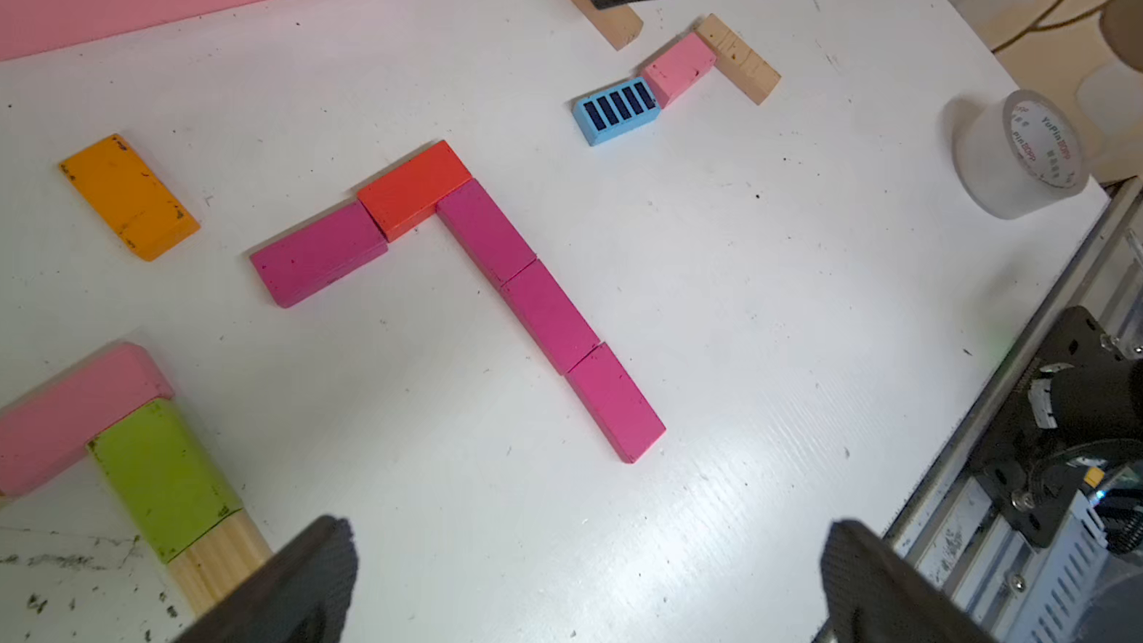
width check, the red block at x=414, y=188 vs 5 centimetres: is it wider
No.

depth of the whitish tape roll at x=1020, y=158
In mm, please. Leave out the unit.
385

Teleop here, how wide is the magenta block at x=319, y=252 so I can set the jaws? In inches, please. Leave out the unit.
1.3

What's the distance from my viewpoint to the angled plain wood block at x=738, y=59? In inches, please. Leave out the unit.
14.8

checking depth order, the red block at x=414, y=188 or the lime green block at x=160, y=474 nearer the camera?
lime green block

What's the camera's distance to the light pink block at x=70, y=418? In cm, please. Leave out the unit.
20.9

